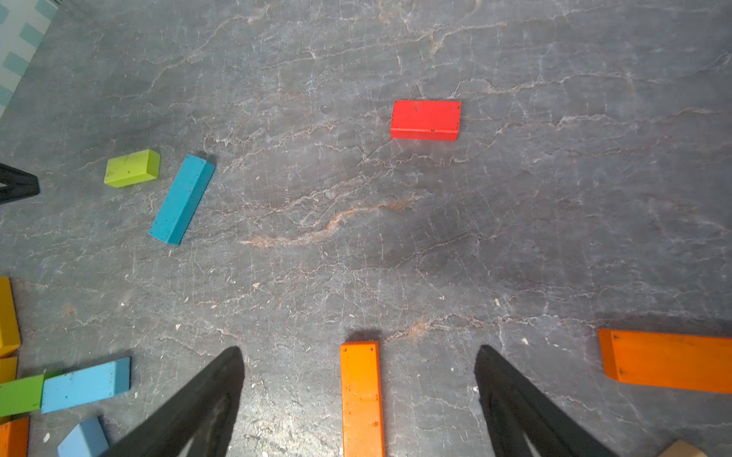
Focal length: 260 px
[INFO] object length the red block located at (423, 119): 2.4in
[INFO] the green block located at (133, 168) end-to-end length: 2.7in
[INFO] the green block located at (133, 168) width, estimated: 1.4in
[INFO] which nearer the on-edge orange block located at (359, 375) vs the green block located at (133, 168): the on-edge orange block
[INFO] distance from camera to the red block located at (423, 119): 9.2in
